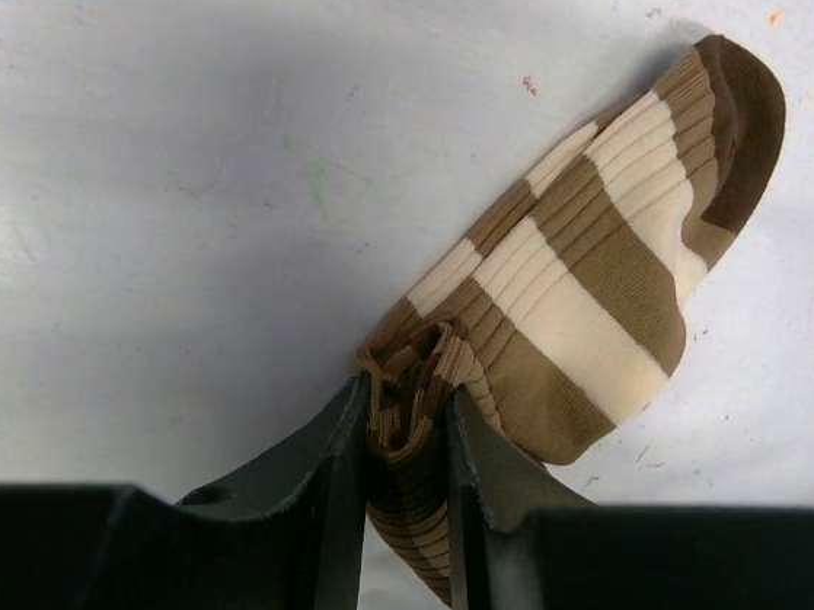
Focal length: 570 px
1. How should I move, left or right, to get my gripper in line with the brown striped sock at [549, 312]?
Right.
